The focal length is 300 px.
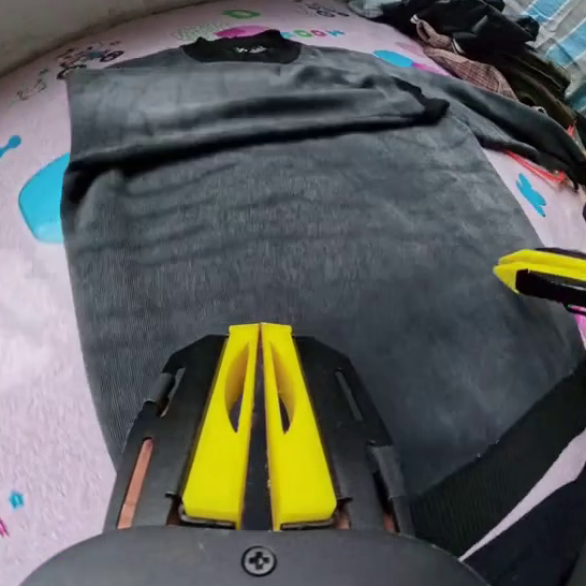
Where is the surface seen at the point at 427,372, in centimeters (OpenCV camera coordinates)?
(10.5, 5.8, 21.8)

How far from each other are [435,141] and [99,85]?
1.422ft

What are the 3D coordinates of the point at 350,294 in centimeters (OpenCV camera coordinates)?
(4.4, 0.1, 22.9)

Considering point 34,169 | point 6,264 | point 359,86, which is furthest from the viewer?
point 359,86

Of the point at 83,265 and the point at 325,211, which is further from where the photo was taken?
the point at 325,211

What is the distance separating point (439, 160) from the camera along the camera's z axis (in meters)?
0.342

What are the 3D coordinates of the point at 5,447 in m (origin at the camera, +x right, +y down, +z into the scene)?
(-0.201, 0.104, 0.130)

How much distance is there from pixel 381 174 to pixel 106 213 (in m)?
0.265

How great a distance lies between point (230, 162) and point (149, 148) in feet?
0.264

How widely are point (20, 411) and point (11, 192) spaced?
0.229m

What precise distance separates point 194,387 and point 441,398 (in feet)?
0.654

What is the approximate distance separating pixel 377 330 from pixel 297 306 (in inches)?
2.47

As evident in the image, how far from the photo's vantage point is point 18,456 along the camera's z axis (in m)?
0.131

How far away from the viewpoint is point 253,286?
21.6cm

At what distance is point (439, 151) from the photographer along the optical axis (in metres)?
0.353

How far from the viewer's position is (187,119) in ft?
0.913

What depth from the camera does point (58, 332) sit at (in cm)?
17.7

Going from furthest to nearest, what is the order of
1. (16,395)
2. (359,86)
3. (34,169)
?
1. (359,86)
2. (34,169)
3. (16,395)

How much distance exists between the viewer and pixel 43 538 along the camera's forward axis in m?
0.111

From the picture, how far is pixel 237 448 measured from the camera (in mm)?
69

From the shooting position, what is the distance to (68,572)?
1.14 inches

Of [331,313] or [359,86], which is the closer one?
[331,313]

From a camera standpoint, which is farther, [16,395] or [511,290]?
[511,290]
